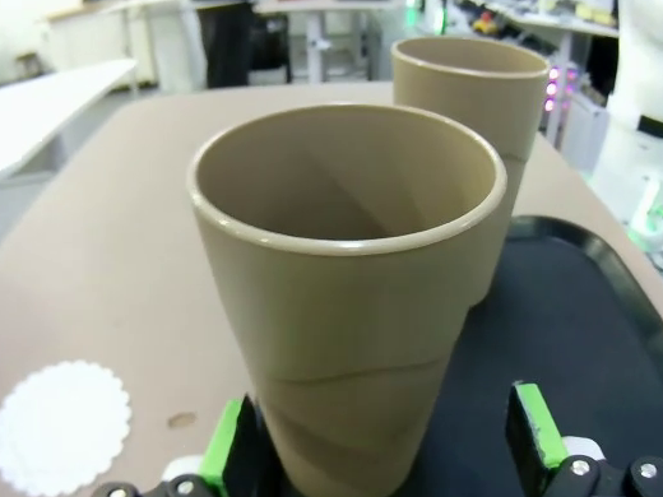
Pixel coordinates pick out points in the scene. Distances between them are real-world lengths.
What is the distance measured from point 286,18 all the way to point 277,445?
2834 mm

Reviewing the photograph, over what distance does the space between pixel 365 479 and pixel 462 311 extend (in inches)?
3.61

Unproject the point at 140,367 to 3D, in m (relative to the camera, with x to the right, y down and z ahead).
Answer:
(-0.119, 0.074, 0.267)

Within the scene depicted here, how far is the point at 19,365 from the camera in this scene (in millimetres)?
264

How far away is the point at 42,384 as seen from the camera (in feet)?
0.825

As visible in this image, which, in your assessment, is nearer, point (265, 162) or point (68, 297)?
point (265, 162)

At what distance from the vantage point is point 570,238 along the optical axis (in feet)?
1.143

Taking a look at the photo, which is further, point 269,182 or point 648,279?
point 648,279

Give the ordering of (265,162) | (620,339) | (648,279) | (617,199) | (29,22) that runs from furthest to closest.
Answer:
1. (29,22)
2. (617,199)
3. (648,279)
4. (620,339)
5. (265,162)

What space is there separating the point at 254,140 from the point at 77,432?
0.202 meters

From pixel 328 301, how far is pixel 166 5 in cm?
370.9

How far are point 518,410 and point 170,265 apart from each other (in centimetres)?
29.2

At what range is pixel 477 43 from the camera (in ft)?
0.834

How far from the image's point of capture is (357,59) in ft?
11.841

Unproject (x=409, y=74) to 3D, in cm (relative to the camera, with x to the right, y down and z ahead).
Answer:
(3.7, -8.3, 21.0)

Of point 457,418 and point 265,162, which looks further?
point 457,418

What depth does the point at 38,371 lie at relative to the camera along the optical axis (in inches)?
10.24

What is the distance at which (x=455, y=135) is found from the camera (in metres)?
0.139

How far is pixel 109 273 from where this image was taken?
1.119 feet

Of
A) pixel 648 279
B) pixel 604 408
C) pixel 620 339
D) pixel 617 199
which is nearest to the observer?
pixel 604 408

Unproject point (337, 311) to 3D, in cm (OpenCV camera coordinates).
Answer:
(0.1, 1.4, 10.0)

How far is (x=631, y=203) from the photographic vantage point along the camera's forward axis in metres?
0.572
